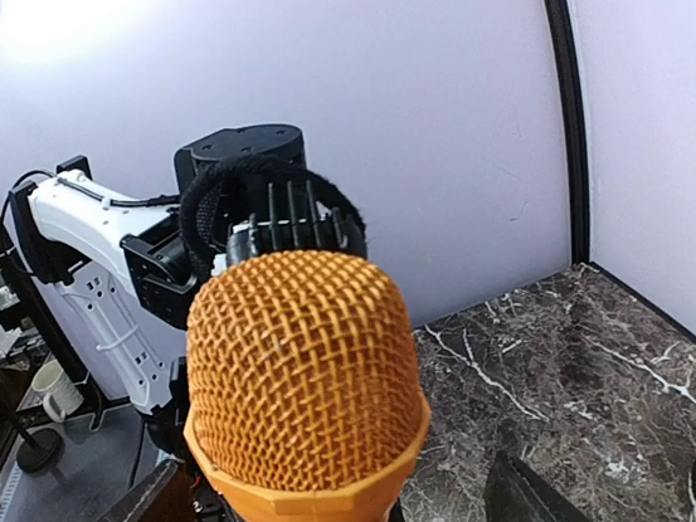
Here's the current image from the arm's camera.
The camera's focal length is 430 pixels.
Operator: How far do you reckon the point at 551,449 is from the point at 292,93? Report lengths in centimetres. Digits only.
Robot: 59.2
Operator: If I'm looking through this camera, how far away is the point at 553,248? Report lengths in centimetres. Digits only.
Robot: 80.0
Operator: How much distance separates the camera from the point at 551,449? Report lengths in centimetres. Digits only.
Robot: 44.8
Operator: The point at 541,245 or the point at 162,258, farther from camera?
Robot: point at 541,245
